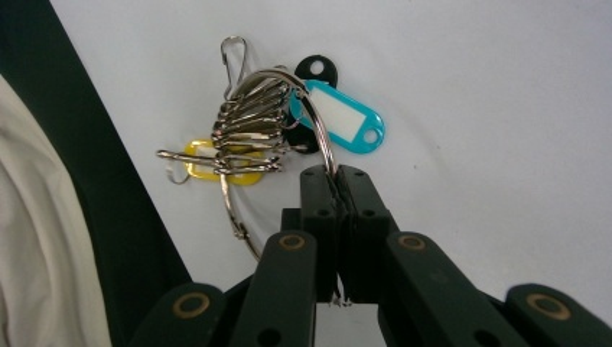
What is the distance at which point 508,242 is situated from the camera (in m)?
0.141

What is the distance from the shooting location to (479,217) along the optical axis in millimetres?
143

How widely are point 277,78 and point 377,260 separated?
9.7cm

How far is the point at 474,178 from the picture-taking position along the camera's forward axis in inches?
5.59

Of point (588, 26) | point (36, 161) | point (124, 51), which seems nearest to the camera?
point (588, 26)

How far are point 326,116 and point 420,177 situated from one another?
0.053 metres

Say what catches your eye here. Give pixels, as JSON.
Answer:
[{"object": "ring", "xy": [318, 136]}]

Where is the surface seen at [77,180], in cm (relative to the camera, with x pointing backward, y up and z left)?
(-29.5, -0.7, 21.7)

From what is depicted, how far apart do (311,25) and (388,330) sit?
137mm

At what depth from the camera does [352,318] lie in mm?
163

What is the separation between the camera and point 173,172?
182mm

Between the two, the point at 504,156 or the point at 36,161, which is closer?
the point at 504,156

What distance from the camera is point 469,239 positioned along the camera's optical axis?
5.71 inches

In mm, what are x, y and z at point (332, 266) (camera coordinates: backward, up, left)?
(-83, -25, -7)

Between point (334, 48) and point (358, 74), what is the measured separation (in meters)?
0.018

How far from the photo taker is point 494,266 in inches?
5.65

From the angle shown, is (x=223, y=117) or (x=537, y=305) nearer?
(x=537, y=305)

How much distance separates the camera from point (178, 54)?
0.174 metres
